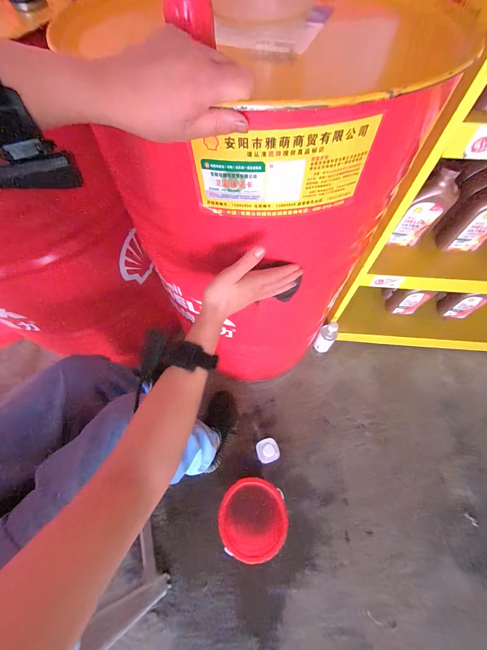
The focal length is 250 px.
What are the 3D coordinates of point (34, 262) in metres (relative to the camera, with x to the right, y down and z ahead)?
(-0.436, -0.131, 0.525)

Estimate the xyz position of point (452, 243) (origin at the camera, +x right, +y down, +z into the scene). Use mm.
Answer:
(593, -230, 717)

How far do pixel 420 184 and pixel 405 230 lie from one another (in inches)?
9.01

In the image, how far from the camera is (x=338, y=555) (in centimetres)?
78.2

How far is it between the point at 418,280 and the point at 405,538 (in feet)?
2.73

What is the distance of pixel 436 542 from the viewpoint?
2.577 feet

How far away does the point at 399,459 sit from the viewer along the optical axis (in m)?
0.92

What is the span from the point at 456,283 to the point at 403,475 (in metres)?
0.68

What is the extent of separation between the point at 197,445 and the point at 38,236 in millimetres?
555

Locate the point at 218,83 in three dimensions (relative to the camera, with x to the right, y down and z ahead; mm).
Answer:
(-22, -204, 214)

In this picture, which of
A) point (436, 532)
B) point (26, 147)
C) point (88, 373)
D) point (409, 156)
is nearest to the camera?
point (26, 147)

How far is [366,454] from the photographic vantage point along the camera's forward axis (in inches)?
36.00

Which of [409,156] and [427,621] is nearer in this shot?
[409,156]

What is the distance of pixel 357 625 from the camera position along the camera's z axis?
2.274ft

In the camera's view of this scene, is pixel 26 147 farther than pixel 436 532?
No

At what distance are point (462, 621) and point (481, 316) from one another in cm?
96.1

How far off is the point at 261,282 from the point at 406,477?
0.96 m

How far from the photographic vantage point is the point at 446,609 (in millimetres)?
701

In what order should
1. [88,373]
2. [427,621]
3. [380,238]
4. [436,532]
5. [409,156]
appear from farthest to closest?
[436,532]
[427,621]
[380,238]
[88,373]
[409,156]

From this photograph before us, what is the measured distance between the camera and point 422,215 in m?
0.65

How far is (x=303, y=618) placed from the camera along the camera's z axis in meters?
0.72

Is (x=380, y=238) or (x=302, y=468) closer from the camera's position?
(x=380, y=238)

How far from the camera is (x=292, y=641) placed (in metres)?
0.69
